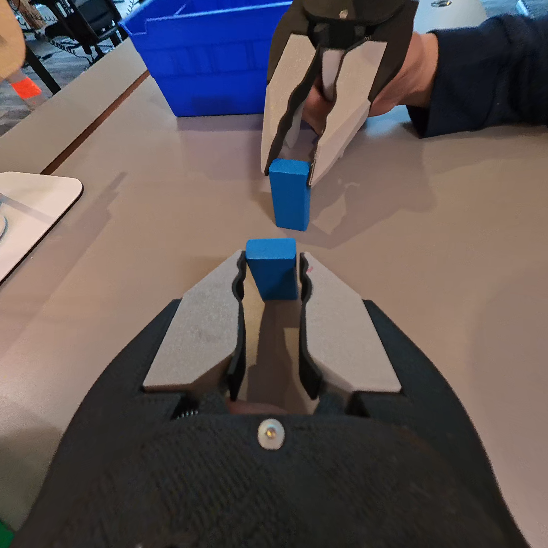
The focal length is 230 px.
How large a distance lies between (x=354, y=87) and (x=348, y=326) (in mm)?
165

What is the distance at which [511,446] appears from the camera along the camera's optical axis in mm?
125

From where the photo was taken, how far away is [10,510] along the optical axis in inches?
5.38

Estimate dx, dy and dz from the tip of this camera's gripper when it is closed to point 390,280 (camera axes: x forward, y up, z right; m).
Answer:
(0.028, -0.020, 0.092)

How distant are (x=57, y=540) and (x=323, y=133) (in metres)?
0.199

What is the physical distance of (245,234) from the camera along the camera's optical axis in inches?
8.68

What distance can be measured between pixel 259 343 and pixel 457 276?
0.521 ft

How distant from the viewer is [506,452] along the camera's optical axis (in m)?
0.124

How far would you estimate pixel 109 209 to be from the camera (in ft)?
0.854

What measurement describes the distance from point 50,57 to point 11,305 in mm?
4894

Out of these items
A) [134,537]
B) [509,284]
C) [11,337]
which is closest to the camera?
[134,537]

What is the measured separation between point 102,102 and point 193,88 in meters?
0.222

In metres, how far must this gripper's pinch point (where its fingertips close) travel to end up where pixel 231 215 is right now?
0.103

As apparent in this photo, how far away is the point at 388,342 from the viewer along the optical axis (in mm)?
76

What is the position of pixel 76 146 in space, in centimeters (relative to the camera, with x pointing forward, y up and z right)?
(33.9, 18.8, -29.0)

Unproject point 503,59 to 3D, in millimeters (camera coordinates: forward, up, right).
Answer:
(204, 190, 204)

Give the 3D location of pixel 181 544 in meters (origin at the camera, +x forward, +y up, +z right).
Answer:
(0.037, -0.043, -0.015)

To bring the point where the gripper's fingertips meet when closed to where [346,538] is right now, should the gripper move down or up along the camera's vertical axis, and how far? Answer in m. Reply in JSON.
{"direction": "down", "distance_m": 0.057}

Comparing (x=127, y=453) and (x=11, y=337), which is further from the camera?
(x=11, y=337)

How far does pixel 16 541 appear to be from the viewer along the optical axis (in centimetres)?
4.0

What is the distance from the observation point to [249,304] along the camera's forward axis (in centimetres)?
18.5

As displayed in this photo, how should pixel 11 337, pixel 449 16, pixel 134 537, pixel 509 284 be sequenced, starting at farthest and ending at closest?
pixel 449 16 > pixel 11 337 > pixel 509 284 > pixel 134 537

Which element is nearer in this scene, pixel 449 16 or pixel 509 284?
pixel 509 284

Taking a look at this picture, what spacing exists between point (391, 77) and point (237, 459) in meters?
0.219

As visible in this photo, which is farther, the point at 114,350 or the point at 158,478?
the point at 114,350

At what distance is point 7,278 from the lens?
22.7 cm

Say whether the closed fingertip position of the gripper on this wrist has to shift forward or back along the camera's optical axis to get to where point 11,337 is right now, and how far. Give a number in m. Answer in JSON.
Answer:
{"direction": "forward", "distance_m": 0.042}
